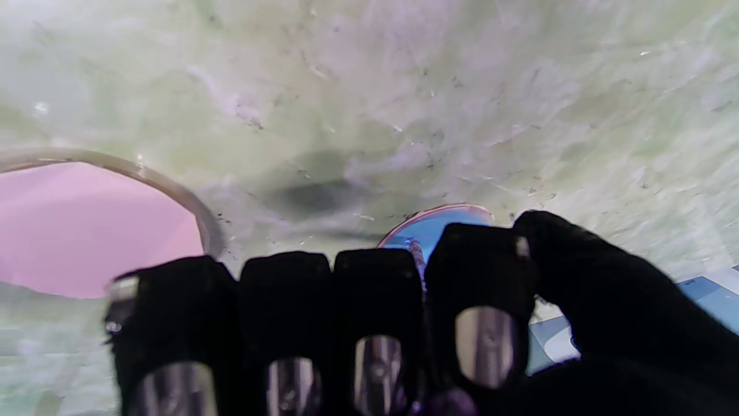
Question: What's the distance to the point at <422, 297> from the camera position?
Options: 5.2 centimetres | 14.2 centimetres | 8.6 centimetres | 23.7 centimetres
Answer: 8.6 centimetres

Question: i need the depth for the point at <128, 292>
Options: 13.0 centimetres | 7.6 centimetres | 4.5 centimetres
Answer: 7.6 centimetres

Question: What's the depth to the point at <308, 393>?
Options: 28.0 centimetres | 13.9 centimetres | 6.9 centimetres | 3.4 centimetres
Answer: 6.9 centimetres

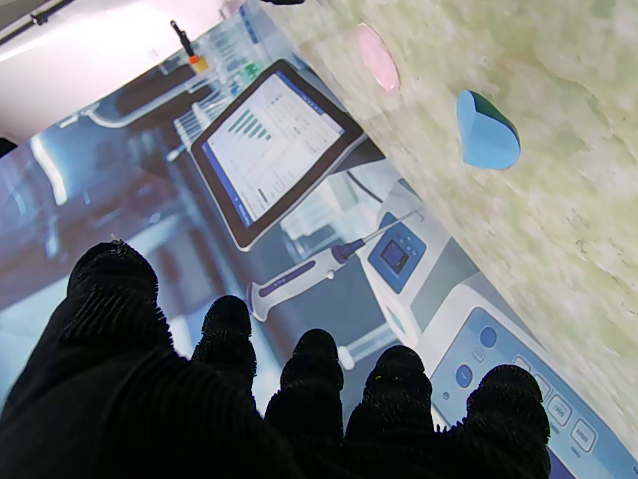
Question: What's the distance to the point at <270, 58> from the camera position?
Options: 98.2 centimetres | 141.4 centimetres
Answer: 98.2 centimetres

Question: i need the depth for the point at <171, 70>
Options: 103.4 centimetres | 178.6 centimetres
Answer: 103.4 centimetres

Question: What's the depth to the point at <518, 114>?
Options: 56.1 centimetres | 116.8 centimetres | 26.9 centimetres
Answer: 26.9 centimetres

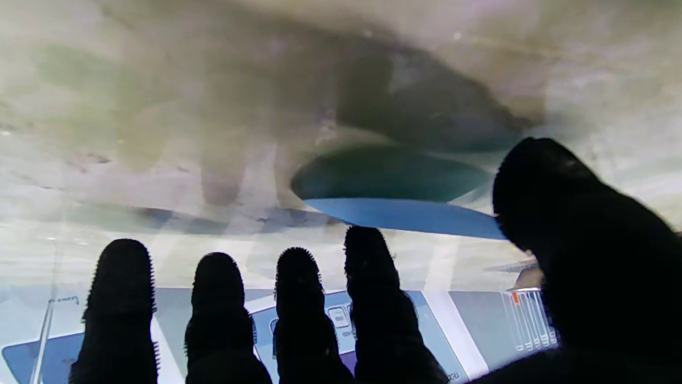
Question: What's the distance to the point at <55, 282> from the camera position?
Options: 58.3 centimetres | 118.2 centimetres | 28.8 centimetres | 239.5 centimetres
Answer: 28.8 centimetres

Question: i need the depth for the point at <5, 326>
Options: 11.2 centimetres | 31.4 centimetres | 18.7 centimetres | 52.5 centimetres
Answer: 31.4 centimetres

Question: What's the depth to the point at <510, 141>?
Options: 2.6 centimetres | 10.7 centimetres | 5.3 centimetres
Answer: 10.7 centimetres

